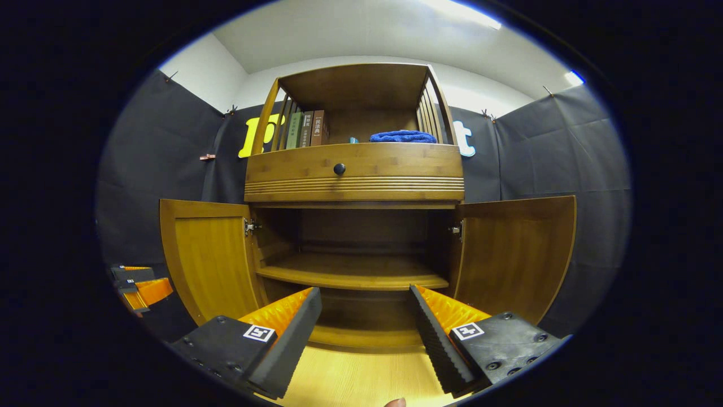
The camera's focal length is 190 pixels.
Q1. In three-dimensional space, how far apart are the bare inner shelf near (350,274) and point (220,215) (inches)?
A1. 15.0

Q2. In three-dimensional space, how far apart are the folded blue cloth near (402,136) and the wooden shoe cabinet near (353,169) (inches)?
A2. 8.3

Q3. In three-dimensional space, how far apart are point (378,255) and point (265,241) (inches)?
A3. 17.0

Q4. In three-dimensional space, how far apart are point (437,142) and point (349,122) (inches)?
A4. 17.7

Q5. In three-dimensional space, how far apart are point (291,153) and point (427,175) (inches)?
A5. 12.7

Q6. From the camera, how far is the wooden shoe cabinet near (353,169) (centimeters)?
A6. 38.2

